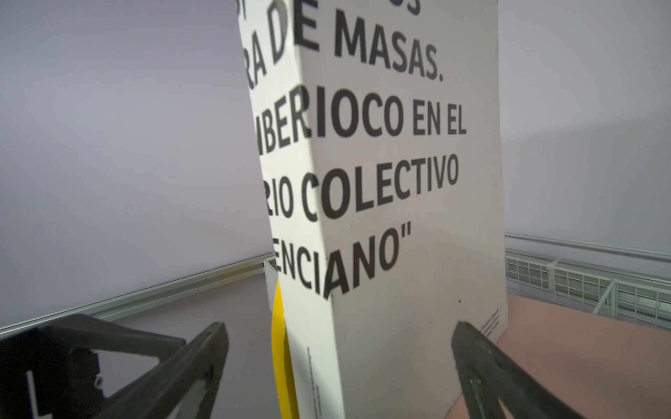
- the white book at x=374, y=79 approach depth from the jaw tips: 3.5 centimetres
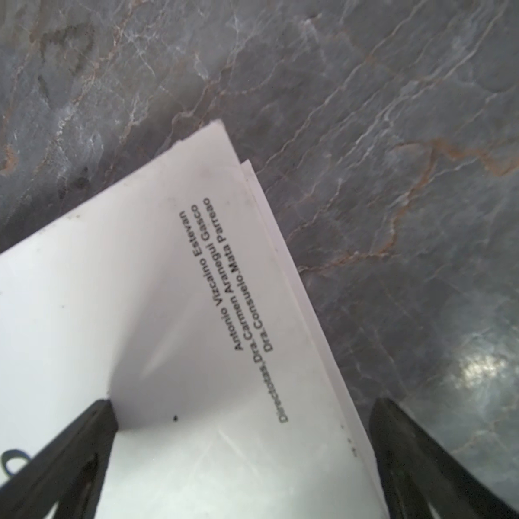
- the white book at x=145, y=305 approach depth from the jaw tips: 0.8 centimetres
